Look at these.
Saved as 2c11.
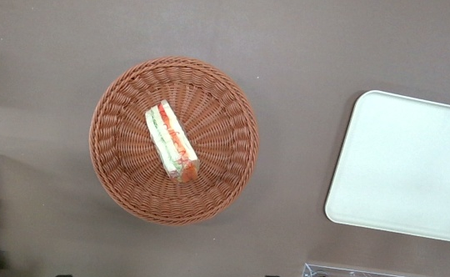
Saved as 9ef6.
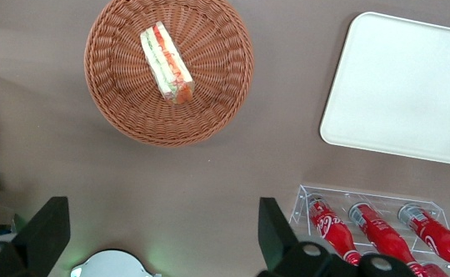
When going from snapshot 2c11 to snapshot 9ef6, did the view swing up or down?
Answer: down
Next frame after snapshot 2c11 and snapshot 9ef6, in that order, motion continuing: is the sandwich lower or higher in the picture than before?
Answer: higher
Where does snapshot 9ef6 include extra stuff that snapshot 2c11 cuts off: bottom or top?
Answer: bottom
